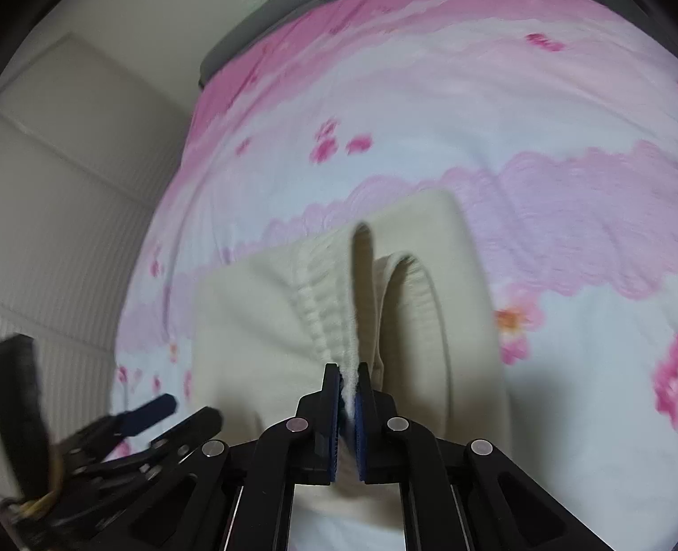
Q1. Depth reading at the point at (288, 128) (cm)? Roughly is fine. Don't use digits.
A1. forty-two centimetres

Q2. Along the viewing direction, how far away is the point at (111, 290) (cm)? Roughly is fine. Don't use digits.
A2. one hundred eight centimetres

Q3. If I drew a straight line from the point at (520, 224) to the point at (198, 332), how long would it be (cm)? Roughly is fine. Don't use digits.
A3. thirty-three centimetres

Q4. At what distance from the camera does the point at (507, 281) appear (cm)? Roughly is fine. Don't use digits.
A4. seventeen centimetres

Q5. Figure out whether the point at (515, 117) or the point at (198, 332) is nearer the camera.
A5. the point at (515, 117)

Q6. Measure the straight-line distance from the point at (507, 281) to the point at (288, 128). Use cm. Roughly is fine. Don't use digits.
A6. forty-one centimetres

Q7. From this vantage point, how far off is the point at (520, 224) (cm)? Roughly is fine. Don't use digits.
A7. eighteen centimetres

